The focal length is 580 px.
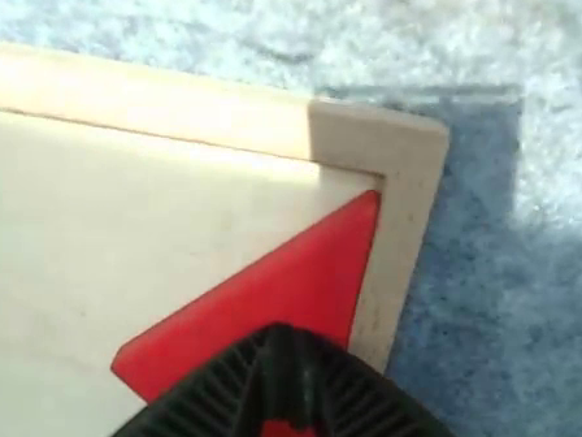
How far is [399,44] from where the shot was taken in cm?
9.0

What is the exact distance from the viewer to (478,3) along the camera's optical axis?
0.09m

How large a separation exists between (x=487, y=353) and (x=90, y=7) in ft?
0.32

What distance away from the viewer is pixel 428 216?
0.10 meters

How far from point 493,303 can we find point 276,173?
0.163 ft

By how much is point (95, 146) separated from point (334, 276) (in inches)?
1.86

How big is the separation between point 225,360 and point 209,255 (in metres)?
0.02

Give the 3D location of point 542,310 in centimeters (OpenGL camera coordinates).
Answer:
(4.9, -1.8, -11.2)

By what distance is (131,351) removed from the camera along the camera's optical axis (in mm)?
122

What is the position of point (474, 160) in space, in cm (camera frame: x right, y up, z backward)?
(3.1, 1.0, -9.8)

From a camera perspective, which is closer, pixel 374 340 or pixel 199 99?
pixel 199 99

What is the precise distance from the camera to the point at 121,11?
91 millimetres

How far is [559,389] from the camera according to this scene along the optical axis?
12.2cm

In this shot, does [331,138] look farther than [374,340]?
No

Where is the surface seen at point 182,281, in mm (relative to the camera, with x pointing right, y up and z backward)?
(-21, -12, -115)

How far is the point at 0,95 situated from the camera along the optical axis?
94 millimetres

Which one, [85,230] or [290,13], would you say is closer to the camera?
[290,13]

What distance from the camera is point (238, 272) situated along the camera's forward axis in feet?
0.37

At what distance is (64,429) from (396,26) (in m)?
0.12

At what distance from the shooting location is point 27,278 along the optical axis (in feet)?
0.39
